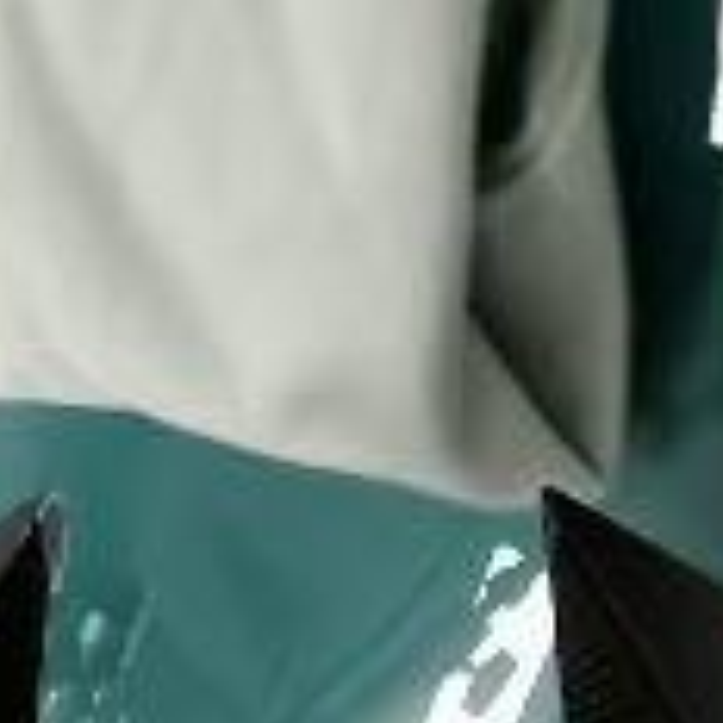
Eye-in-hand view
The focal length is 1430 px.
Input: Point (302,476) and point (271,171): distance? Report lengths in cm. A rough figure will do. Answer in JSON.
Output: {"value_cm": 7}
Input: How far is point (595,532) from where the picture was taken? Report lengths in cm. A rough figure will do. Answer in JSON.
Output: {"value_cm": 16}
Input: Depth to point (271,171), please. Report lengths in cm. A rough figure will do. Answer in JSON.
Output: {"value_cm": 17}
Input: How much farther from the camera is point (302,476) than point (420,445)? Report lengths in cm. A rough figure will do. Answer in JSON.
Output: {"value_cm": 5}
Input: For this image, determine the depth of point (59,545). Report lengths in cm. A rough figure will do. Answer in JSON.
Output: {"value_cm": 27}
